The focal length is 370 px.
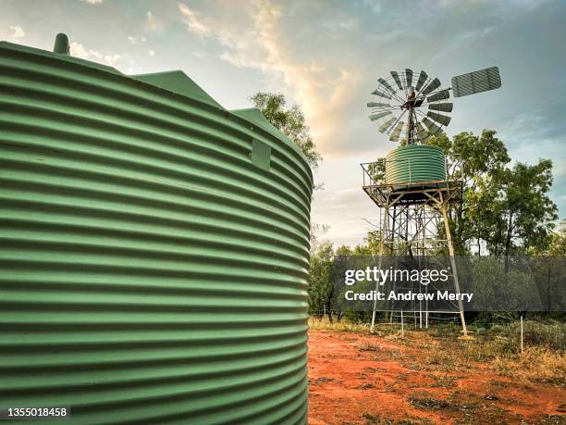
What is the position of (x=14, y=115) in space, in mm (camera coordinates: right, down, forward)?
(-1142, -413, 1572)

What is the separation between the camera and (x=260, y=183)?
242 centimetres

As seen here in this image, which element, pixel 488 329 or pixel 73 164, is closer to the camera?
pixel 73 164

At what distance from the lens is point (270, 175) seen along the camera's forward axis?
2.54m

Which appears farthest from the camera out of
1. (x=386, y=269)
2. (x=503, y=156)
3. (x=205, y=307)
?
(x=503, y=156)

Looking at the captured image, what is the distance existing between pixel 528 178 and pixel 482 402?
22.2 meters

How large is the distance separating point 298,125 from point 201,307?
20.9m

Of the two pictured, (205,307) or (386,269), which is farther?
(386,269)

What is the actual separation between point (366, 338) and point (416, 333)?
288 centimetres

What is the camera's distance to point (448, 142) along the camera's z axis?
84.9 ft

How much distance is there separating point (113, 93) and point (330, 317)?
2548 centimetres

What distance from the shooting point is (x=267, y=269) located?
2.43m

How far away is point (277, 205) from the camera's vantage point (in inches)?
103

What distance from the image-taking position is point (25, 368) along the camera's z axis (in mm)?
1479

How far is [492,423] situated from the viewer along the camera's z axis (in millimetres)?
5961

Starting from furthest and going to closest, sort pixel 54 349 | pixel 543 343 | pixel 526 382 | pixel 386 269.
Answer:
pixel 386 269 → pixel 543 343 → pixel 526 382 → pixel 54 349

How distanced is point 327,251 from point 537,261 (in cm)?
1447

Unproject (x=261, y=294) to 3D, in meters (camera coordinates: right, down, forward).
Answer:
(-0.14, 0.51, 2.31)

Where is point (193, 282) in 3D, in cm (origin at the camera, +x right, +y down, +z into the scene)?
(-46, 37, 192)

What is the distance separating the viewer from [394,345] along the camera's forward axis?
46.6 feet

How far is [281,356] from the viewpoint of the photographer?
2.52 m

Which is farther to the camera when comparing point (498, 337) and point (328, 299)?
point (328, 299)

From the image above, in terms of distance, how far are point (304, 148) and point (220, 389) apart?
20.5m
